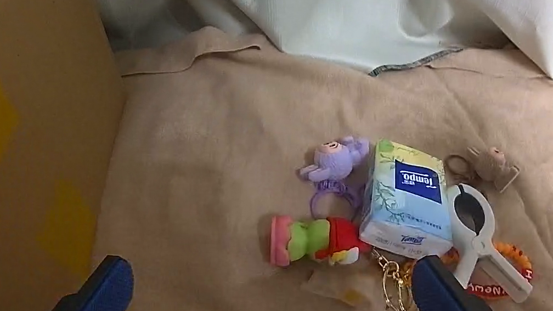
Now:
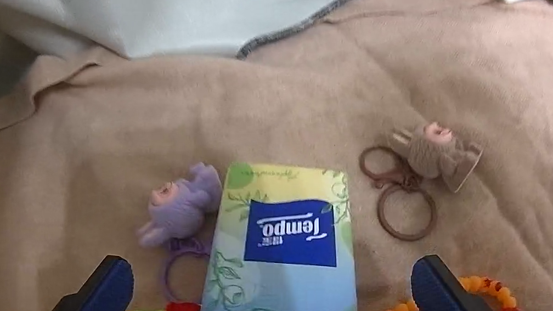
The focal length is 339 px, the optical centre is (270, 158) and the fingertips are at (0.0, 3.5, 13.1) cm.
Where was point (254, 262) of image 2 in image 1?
[400, 190]
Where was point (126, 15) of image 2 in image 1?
[288, 18]
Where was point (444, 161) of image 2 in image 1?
[497, 169]
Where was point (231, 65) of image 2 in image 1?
[366, 78]
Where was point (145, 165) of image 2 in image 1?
[301, 129]
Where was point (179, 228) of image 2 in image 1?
[339, 171]
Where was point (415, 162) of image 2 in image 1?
[479, 168]
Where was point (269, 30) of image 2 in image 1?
[393, 62]
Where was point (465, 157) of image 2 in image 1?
[511, 170]
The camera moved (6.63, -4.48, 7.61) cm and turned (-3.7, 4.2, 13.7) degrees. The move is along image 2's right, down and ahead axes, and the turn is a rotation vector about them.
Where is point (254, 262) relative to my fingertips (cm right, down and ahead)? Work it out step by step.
Same point in image 1: (400, 190)
Lens distortion: small
With the camera's turn undone = (400, 190) rotated by (3.7, -4.2, -13.7) degrees = (373, 140)
Shift in y = 140 - 262 = -122 px
Pixels from centre = 140 - 158 = -18 px
Depth = (focal length * move down - pixels from centre * move ahead) / shift = (339 * (-4.48) - (-18) * 7.61) / (-122) = (-1518.72 - (-136.98)) / (-122) = -1381.74 / (-122) = 11.3 cm
Right of the camera = (x - centre x) * depth / focal length = (254 - 270) * 11.3 / 339 = -0.5 cm
Down from the camera = (y - centre y) * depth / focal length = (262 - 158) * 11.3 / 339 = 3.5 cm
Offset = (right, down, depth) - fingertips = (-0.5, 3.5, 11.3) - (0.0, 3.5, 13.1) = (-0.5, 0.0, -1.8) cm
Between the fingers? yes
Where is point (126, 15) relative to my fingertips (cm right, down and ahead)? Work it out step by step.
Same point in image 1: (288, 18)
Lens distortion: too large to triangulate
Depth by eye ≈ 20.7 cm
Right of the camera ≈ -10.1 cm
Down from the camera ≈ -10.0 cm
Offset = (right, down, depth) - fingertips = (-10.1, -10.0, 20.7) - (0.0, 3.5, 13.1) = (-10.1, -13.5, 7.6) cm
Between the fingers? no
